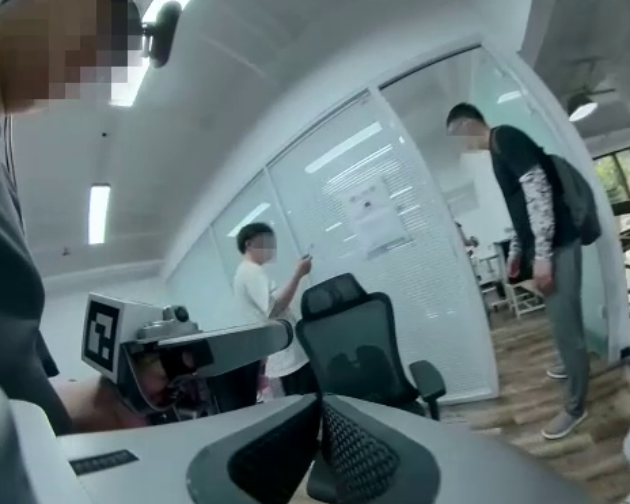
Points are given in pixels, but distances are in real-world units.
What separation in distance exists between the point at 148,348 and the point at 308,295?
37.07 inches

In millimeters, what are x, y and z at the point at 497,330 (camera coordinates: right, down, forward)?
(2067, 785, 1710)

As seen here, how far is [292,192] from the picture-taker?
1728 mm

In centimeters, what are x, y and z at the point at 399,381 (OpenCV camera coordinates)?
(40.6, 59.6, 79.7)

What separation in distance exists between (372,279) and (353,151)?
92.4 centimetres

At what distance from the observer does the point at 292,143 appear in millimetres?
1693

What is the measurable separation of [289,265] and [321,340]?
0.900 meters

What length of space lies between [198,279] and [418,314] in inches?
104.77

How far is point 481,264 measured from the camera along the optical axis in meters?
2.349

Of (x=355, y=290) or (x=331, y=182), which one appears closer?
(x=355, y=290)

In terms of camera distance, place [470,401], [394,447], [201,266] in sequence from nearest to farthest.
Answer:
[394,447]
[470,401]
[201,266]

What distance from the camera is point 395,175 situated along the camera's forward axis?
1.294 m

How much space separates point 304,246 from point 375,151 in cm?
87.7

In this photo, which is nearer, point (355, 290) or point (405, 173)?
point (355, 290)

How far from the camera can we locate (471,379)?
0.985 meters

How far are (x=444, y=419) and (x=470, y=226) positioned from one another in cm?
242.2

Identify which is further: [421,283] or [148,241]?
[148,241]

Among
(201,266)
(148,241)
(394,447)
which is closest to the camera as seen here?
(394,447)

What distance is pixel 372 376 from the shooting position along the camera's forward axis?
83.5 cm

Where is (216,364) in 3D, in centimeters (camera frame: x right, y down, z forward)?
(-7.5, 8.1, 13.0)

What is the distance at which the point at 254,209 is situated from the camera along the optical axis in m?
1.971

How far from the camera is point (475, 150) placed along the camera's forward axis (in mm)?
2054

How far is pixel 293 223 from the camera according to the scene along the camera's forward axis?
1.728 m
